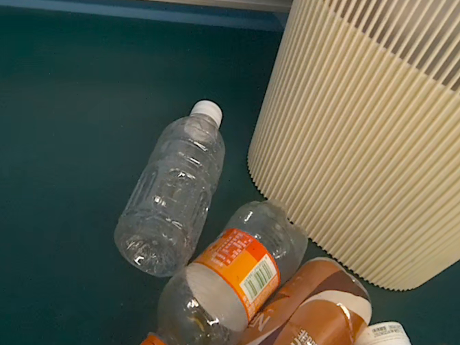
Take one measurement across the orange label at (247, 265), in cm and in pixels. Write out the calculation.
Real span ≈ 3.7 cm
Endpoints: (228, 283), (266, 249)
Apparent span = √((266 - 228)² + (283 - 249)²) = 51 px
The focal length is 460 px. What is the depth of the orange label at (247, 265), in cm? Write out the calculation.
Distance = focal length · real span / apparent span = 460 · 3.7 / 51 = 33.4 cm
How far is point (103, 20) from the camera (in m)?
0.546
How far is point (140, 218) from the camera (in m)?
0.328
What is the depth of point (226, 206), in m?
0.417
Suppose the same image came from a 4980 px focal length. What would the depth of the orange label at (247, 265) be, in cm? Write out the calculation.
Distance = focal length · real span / apparent span = 4980 · 3.7 / 51 = 361.3 cm
